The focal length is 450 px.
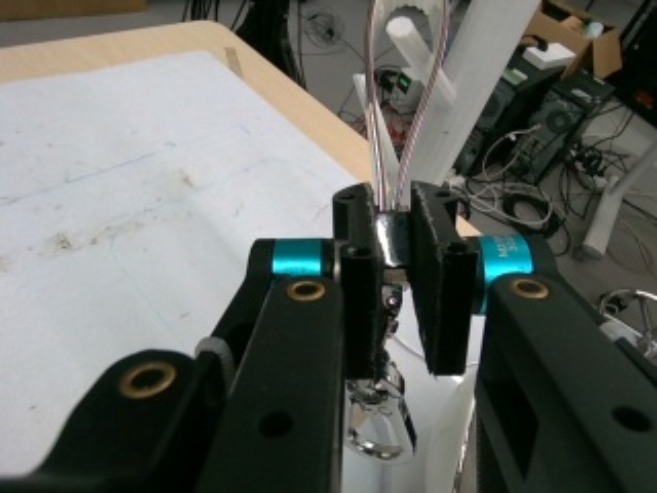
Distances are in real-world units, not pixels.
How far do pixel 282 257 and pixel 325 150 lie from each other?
1.192 feet

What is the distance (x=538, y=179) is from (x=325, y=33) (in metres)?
1.20

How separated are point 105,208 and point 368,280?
0.970ft

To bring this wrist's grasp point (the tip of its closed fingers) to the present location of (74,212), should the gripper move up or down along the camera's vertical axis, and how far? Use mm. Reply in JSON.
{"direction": "up", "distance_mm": 30}

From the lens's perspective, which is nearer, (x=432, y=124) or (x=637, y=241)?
(x=432, y=124)

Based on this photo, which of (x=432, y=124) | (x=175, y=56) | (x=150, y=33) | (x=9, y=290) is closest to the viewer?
(x=432, y=124)

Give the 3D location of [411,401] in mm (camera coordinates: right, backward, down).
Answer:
(50, -262, 92)

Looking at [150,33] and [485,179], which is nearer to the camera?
[150,33]

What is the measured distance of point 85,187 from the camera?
338 mm

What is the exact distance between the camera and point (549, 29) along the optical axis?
6.815 ft

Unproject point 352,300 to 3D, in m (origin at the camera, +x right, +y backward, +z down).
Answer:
(0.005, -0.089, 0.011)

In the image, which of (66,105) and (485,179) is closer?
(66,105)

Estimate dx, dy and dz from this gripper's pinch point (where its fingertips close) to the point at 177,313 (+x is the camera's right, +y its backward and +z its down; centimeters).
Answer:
(-11.0, -17.4, 3.6)

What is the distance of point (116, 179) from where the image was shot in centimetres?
34.9

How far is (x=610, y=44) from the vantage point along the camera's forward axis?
7.132 ft

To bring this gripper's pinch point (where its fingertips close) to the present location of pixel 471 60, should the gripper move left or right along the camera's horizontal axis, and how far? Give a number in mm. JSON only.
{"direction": "right", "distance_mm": 32}

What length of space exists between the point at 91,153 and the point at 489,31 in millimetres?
325

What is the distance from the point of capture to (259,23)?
1294 millimetres

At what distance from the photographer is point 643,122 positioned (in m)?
2.17

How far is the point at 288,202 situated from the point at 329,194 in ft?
0.13

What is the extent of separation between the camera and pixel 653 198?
175.9 centimetres

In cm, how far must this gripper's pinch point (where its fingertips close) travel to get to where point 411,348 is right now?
18.7

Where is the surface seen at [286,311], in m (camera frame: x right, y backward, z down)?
(-0.007, -0.072, 0.010)

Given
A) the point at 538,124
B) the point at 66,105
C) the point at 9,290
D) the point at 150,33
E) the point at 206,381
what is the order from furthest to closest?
the point at 538,124
the point at 150,33
the point at 66,105
the point at 9,290
the point at 206,381

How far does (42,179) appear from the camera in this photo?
334 millimetres

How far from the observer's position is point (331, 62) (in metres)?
1.96

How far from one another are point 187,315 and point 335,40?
6.760ft
